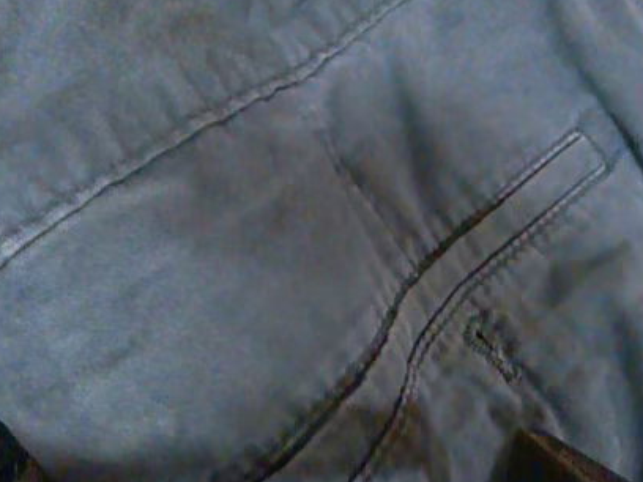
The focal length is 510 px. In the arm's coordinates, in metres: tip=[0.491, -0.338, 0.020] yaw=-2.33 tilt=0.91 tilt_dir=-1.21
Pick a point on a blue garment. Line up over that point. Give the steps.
Blue garment: at (311, 229)
Where the gripper would land: (314, 452)
Gap right in the image: about -0.007 m
Gap up in the image: about 0.039 m
Image right, in the arm's axes = (cos(yaw), sin(yaw)) = (cos(-2.33), sin(-2.33)) = (-0.688, -0.725)
Image up, in the arm's axes = (-sin(yaw), cos(yaw)) = (0.725, -0.688)
Move = gap right * image right + gap up * image up = -0.007 * (-0.688, -0.725) + 0.039 * (0.725, -0.688) = (0.033, -0.022) m
Target = tip + move = (0.491, -0.338) + (0.033, -0.022) = (0.524, -0.360) m
Distance to move = sqrt(0.033^2 + (-0.022)^2) = 0.040 m
Lined up before moving (within 0.02 m)? 0.040 >= 0.02, so no
